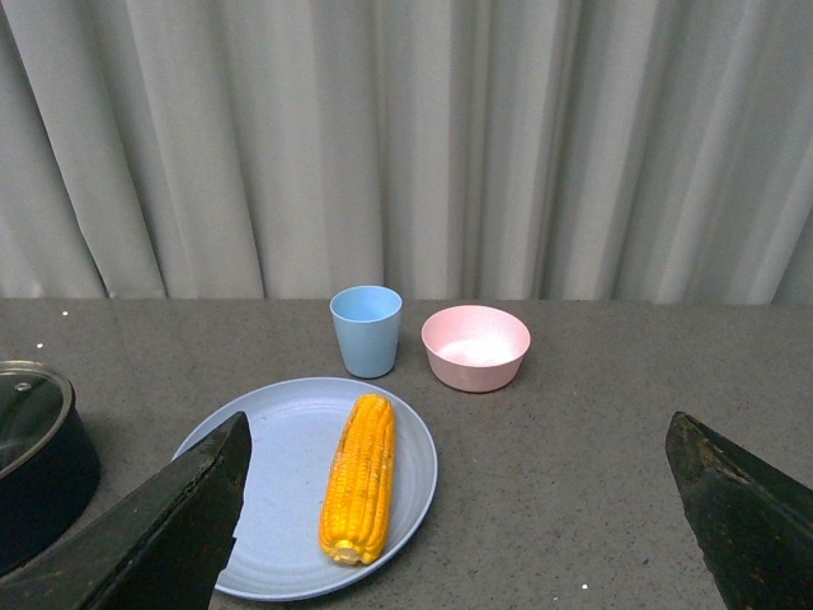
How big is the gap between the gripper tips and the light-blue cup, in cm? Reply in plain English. Distance from the claw tips to the light-blue cup is estimated at 44.1cm.
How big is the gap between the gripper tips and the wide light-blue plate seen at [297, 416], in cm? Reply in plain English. Distance from the claw tips to the wide light-blue plate is estimated at 42.7cm.
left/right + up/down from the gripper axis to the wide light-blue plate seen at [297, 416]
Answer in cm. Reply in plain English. To center the wide light-blue plate seen at [297, 416] on the tool axis, the gripper moves 11.8cm to the left and 27.2cm down.
